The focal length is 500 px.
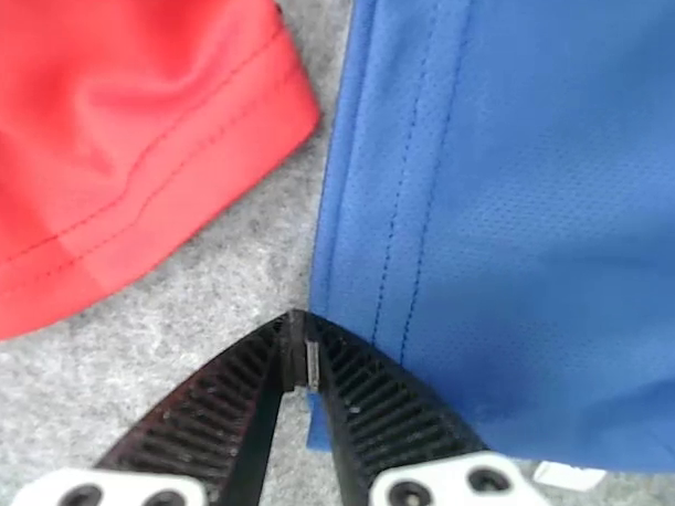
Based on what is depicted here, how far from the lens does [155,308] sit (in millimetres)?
122

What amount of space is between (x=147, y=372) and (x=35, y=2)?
8.4cm

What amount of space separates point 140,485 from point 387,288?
6.2cm

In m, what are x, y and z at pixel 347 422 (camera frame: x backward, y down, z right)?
(-0.089, 0.030, 0.002)

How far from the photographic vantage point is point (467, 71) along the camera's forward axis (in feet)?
0.34

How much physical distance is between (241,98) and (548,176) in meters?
0.07

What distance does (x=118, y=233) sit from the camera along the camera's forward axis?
0.11 metres

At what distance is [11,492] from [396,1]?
0.16 m

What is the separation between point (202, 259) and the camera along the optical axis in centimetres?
11.8

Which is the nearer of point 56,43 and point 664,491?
point 56,43

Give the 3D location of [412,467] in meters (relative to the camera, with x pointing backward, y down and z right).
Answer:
(-0.077, 0.033, 0.012)

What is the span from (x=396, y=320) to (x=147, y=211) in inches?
2.33

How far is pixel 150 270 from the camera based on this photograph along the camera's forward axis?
10.9cm

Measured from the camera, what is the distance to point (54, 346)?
0.412 feet

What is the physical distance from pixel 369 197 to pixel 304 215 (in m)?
0.02

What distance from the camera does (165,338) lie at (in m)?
0.12

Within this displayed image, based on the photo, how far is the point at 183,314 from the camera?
0.12 meters

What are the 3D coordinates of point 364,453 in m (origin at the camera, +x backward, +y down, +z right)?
(-0.083, 0.033, 0.004)

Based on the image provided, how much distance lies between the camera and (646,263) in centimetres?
11.2
